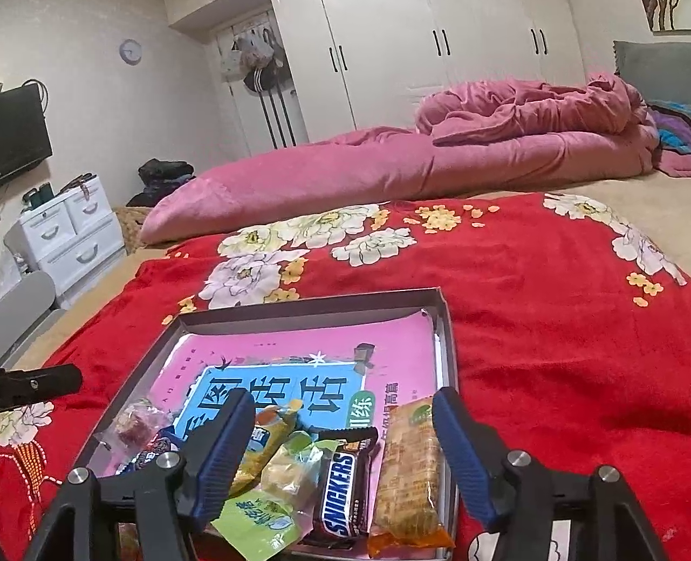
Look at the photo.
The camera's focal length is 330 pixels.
I'm trying to tell which is farther from the camera, the surface at x=164, y=351 or the surface at x=606, y=343.
[A] the surface at x=606, y=343 [B] the surface at x=164, y=351
B
Does the surface at x=164, y=127 lie farther from the camera than the surface at x=276, y=251?
[A] Yes [B] No
A
Give me the depth of the surface at x=540, y=555.
[A] 3.8 cm [B] 6.6 cm [C] 11.4 cm
A
Is the separation between the surface at x=112, y=99 and the camera under 300 cm?
[A] Yes [B] No
A
Tell me how far into the scene the surface at x=170, y=147 sits, measured from the camera.
[A] 229.9 cm [B] 121.9 cm
A
